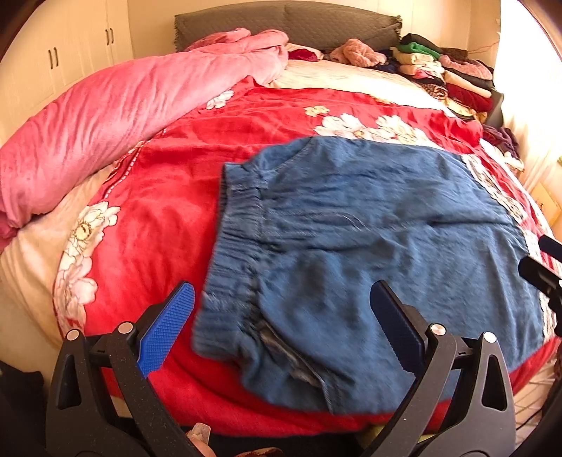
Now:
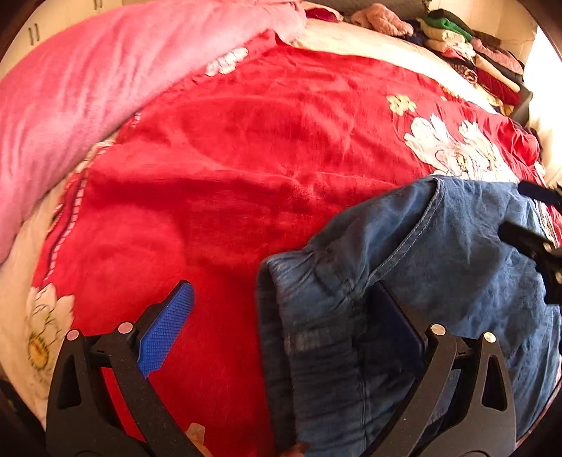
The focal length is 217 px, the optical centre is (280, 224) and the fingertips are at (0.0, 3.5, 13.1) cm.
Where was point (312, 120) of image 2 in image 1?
[256, 123]
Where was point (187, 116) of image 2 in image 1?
[195, 126]
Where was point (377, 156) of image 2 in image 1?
[291, 136]
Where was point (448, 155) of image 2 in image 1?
[347, 132]
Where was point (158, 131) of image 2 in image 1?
[181, 133]
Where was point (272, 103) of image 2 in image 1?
[237, 118]
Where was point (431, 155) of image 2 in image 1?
[330, 132]
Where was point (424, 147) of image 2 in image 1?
[327, 130]
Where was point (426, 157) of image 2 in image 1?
[326, 134]
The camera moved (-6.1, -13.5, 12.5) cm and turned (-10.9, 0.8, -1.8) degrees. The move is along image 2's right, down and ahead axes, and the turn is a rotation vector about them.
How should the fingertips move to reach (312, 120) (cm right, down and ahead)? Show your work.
Same point in image 1: (256, 123)
Lens distortion: too large to triangulate
Estimated depth ≈ 15.6 cm
Right of the camera ≈ 2.5 cm
Down from the camera ≈ -8.2 cm
Offset = (right, down, depth) - fingertips = (2.5, -8.2, 15.6) - (0.0, 3.5, 13.1) = (2.5, -11.7, 2.5) cm
Between the fingers? no
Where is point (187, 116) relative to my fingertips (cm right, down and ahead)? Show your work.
Same point in image 1: (195, 126)
Lens distortion: too large to triangulate
Estimated depth ≈ 16.2 cm
Right of the camera ≈ -8.2 cm
Down from the camera ≈ -9.5 cm
Offset = (right, down, depth) - fingertips = (-8.2, -9.5, 16.2) - (0.0, 3.5, 13.1) = (-8.2, -13.0, 3.1) cm
Between the fingers? no
